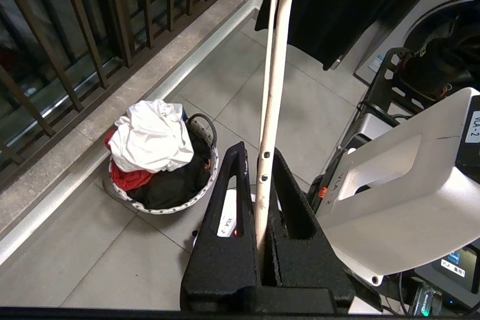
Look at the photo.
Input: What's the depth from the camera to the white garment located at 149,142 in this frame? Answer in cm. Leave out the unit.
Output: 90.1
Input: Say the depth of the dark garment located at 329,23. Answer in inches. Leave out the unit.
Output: 35.8
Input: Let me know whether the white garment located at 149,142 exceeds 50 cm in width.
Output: No.
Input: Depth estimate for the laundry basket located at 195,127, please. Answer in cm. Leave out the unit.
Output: 107.4
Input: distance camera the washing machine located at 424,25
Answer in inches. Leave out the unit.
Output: 49.6
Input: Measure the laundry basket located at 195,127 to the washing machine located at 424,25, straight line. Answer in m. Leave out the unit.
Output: 1.113
